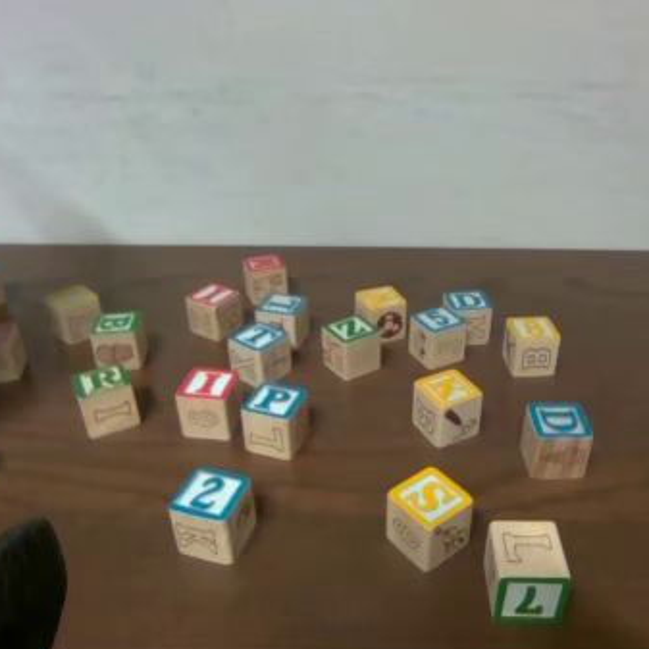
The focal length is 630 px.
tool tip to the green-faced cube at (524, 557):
18.4 centimetres.
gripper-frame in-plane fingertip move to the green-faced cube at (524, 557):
Right: 6.3 centimetres / down: 11.7 centimetres.
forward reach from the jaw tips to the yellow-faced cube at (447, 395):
23.7 centimetres.
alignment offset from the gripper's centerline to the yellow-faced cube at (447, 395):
Right: 4.1 centimetres / down: 10.1 centimetres.
